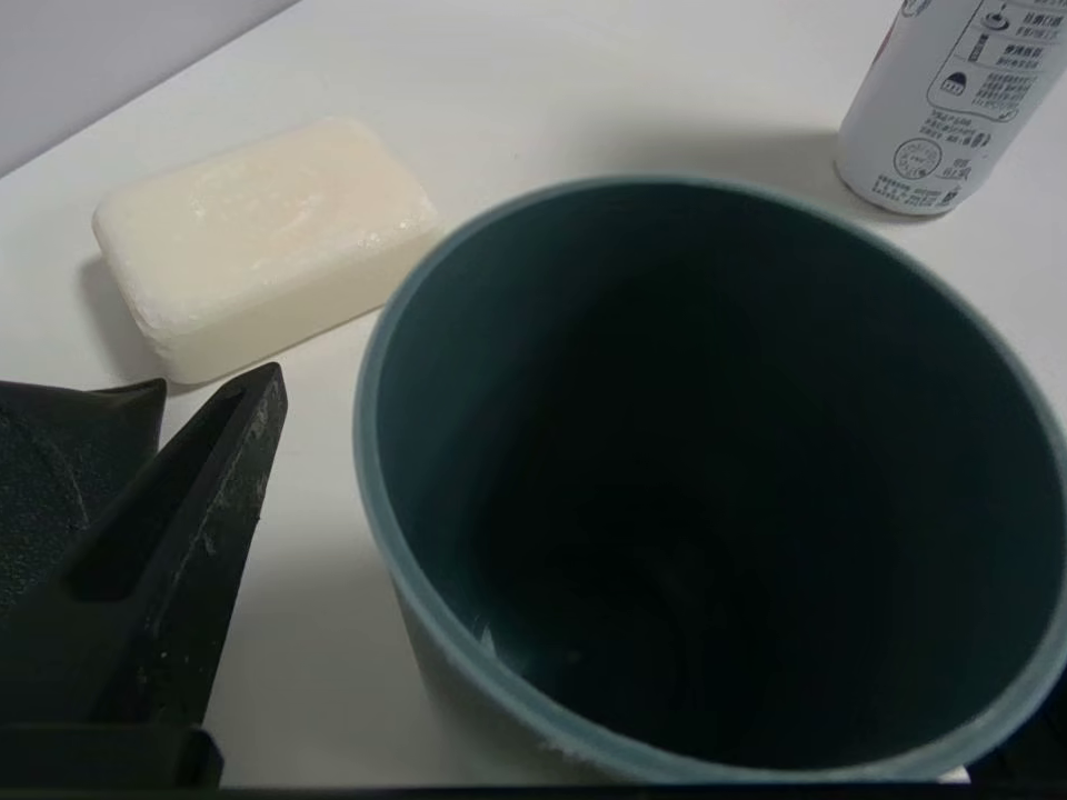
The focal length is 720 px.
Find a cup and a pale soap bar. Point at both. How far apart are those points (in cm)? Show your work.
Cup: pixel (726, 509), depth ≈ 12.4 cm
Pale soap bar: pixel (266, 240), depth ≈ 19.8 cm
Difference in the image plane ≈ 12.1 cm
Depth difference = 19.8 - 12.4 = 7.4 cm
Total distance = sqrt(difference in the image plane^2 + depth difference^2) = sqrt(12.1^2 + 7.4^2) = 14.2 cm
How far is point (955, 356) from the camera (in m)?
0.080
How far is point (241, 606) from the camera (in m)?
0.168
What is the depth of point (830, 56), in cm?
30.5
